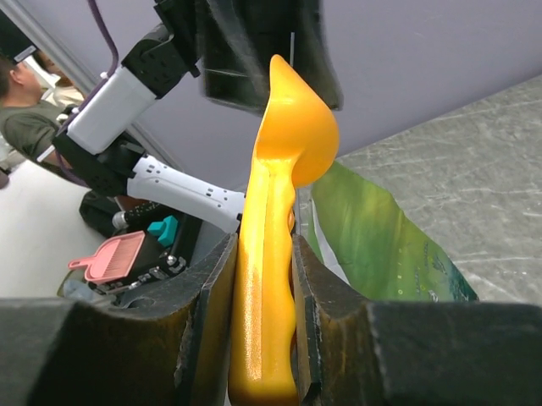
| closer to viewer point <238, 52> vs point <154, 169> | Point <238, 52>. |
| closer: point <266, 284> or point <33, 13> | Point <266, 284>. |
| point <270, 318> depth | 10.8cm. |
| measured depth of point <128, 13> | 63.8cm. |
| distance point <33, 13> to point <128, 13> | 18.3cm. |
